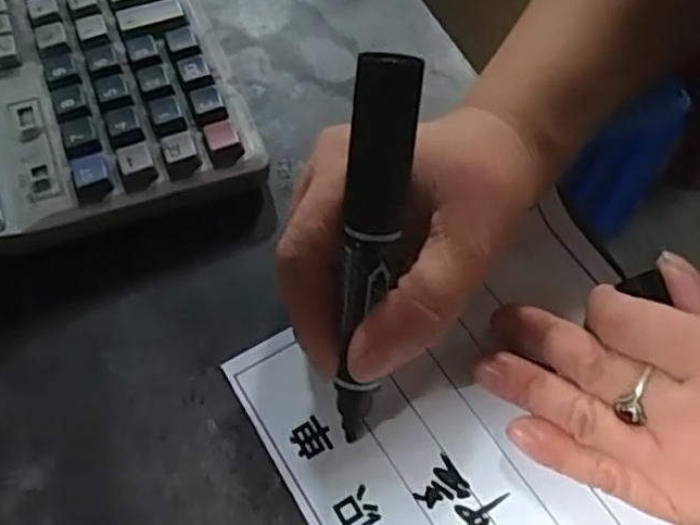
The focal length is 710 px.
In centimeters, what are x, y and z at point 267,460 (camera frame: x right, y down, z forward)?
(-2.9, 6.9, 24.5)

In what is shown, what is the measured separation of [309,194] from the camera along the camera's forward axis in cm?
22.0

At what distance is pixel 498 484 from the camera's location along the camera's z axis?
0.796 ft

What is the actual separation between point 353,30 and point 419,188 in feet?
0.55

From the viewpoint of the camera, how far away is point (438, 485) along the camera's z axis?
0.24m

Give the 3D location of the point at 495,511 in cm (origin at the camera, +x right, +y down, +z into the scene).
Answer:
(4.9, 8.4, 23.8)

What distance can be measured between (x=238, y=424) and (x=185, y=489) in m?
0.03

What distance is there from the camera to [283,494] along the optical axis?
240 mm

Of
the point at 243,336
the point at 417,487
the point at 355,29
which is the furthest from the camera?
the point at 355,29

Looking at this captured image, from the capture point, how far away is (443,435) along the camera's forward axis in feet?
0.82

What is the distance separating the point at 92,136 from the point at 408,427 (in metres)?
0.17

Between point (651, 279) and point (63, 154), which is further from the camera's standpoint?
point (63, 154)

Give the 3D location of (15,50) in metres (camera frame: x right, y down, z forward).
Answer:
(-0.147, -0.093, 0.310)

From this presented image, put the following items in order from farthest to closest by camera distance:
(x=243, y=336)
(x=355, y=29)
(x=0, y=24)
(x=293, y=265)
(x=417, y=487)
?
1. (x=355, y=29)
2. (x=0, y=24)
3. (x=243, y=336)
4. (x=417, y=487)
5. (x=293, y=265)

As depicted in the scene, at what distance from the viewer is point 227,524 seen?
0.771ft

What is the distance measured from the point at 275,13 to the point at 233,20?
21mm

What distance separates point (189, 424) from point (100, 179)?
0.10 metres

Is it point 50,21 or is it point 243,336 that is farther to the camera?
point 50,21

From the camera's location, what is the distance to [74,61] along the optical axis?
1.013ft

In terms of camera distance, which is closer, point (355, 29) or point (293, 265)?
point (293, 265)

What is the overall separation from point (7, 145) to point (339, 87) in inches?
5.84

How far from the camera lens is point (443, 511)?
0.24m

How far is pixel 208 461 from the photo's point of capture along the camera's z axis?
24.5 cm
